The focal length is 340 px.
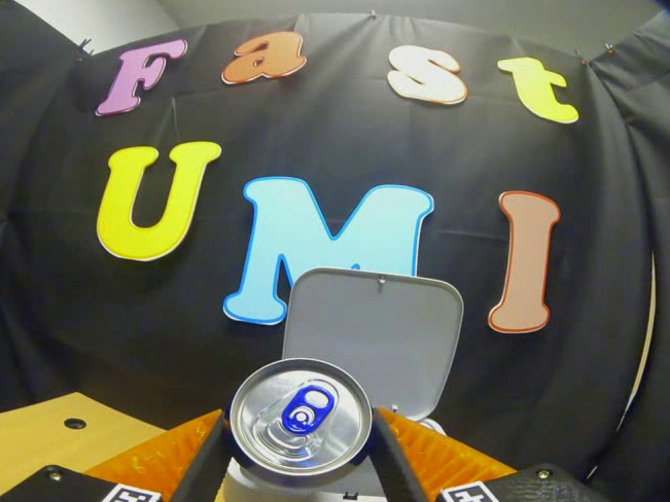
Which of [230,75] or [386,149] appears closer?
[386,149]

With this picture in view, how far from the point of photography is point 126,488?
0.054m

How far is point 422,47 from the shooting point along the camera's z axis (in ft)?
2.139

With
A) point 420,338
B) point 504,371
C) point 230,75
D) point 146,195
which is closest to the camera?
point 420,338

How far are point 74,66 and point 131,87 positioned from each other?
0.468 meters

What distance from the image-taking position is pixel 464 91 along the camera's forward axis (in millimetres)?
614

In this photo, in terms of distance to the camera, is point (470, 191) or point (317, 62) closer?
point (470, 191)

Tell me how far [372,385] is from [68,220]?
2.630 ft

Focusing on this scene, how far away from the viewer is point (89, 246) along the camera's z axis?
0.600m

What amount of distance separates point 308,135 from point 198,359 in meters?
0.535

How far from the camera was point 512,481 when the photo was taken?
62 mm

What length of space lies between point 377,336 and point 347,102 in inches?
21.13

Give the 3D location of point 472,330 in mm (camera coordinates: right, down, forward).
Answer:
(245, 153, 525)

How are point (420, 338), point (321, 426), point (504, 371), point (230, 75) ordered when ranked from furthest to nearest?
point (230, 75) → point (504, 371) → point (420, 338) → point (321, 426)

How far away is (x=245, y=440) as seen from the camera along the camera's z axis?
11.1 cm

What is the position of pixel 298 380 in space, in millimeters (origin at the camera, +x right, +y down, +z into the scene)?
(-15, 65, 135)

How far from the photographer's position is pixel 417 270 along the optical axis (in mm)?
529

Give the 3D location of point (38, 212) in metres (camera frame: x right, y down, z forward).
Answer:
(-0.805, -0.145, 0.624)

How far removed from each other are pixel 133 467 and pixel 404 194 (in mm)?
550

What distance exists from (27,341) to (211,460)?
0.926 metres

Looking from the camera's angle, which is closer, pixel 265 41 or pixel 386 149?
pixel 386 149

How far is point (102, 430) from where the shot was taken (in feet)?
1.580

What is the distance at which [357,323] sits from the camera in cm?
32.8
